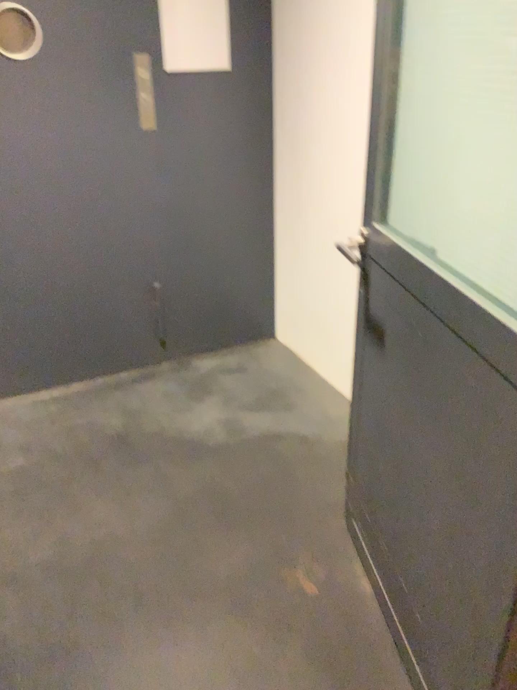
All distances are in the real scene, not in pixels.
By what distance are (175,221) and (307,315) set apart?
80 cm

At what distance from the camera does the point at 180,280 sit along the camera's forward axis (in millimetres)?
2918

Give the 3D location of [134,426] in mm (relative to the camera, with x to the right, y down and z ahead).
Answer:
(-538, 387, 2535)

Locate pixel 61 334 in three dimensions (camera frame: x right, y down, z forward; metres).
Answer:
(-0.94, -0.02, 2.77)

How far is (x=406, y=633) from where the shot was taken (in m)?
1.45

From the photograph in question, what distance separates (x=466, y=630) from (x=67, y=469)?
1.63m

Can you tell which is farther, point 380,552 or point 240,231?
point 240,231

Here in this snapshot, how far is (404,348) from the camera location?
1.30m

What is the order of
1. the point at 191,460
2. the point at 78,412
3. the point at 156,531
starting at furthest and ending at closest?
the point at 78,412
the point at 191,460
the point at 156,531

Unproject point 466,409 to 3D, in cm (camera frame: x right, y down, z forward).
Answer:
(37, 13, 103)

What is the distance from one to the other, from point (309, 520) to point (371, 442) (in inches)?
20.4

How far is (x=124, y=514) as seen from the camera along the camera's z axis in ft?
6.66

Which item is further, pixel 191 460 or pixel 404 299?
pixel 191 460

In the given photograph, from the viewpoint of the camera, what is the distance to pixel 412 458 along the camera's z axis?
1.30m

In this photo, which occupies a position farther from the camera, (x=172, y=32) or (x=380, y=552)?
(x=172, y=32)

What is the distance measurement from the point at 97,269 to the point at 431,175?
1.94 meters

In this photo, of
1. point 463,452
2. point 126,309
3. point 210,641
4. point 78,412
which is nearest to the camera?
point 463,452

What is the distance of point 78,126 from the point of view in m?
2.44

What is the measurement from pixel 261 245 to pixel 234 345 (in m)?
0.58

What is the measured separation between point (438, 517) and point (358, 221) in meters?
1.40

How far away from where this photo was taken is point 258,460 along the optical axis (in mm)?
2289

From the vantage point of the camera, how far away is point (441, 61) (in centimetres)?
104

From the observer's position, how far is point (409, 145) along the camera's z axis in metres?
1.20
